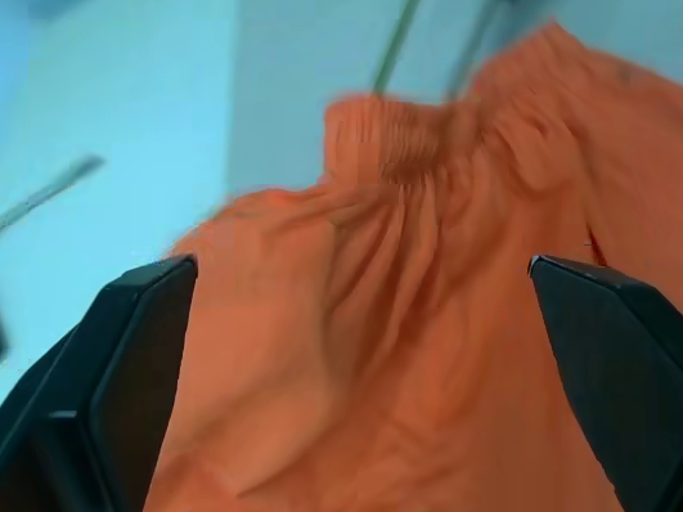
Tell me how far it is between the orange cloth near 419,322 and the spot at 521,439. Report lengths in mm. Around 73 mm
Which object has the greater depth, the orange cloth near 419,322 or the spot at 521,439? The orange cloth near 419,322
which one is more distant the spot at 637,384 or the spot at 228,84 The spot at 228,84
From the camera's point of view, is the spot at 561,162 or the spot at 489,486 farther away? The spot at 561,162
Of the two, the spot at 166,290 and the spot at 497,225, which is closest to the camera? The spot at 166,290
